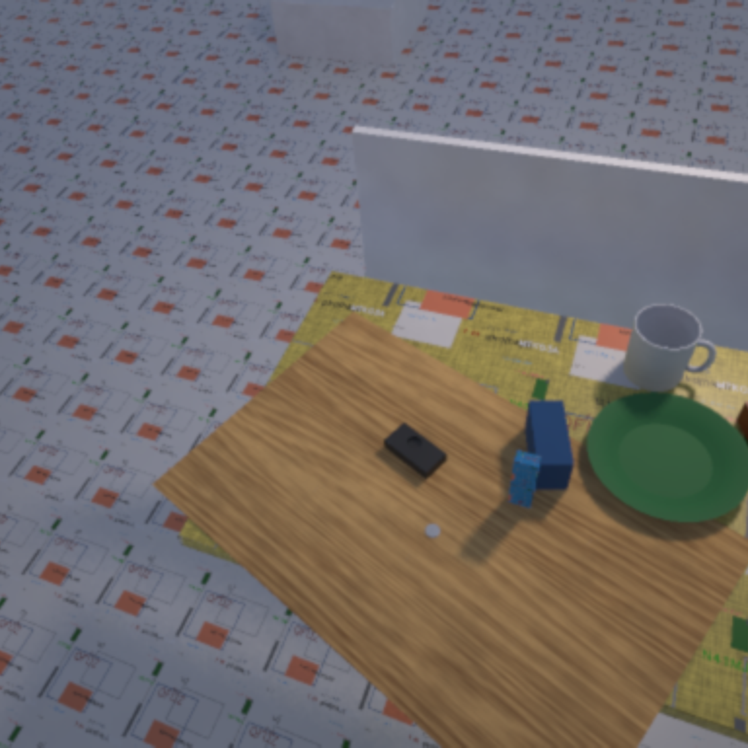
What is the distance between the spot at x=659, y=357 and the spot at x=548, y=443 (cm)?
22
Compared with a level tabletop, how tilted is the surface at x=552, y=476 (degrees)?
90
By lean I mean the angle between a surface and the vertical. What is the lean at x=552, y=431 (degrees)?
90
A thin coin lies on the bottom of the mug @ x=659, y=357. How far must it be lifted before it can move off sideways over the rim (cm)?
9
